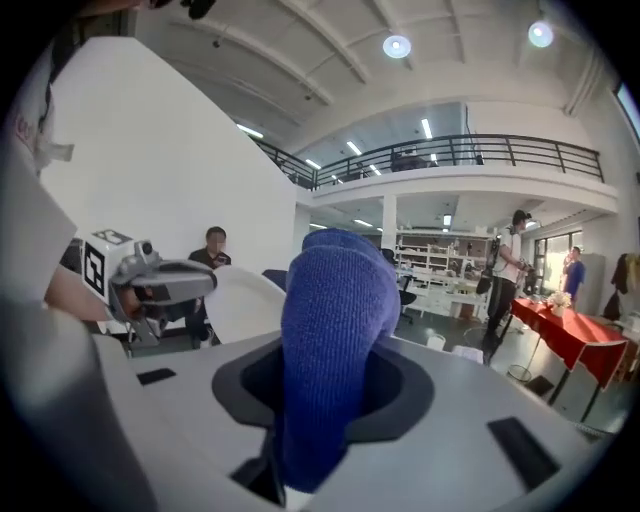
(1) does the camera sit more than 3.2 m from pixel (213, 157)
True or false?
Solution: false
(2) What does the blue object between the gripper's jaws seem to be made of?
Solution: It seems to be made of a soft, ribbed knit fabric.
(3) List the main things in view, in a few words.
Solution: Gripper, blue fabric item, people, red-covered table, shelves, balcony, ceiling lights
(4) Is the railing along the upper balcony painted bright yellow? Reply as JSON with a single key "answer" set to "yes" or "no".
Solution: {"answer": "no"}
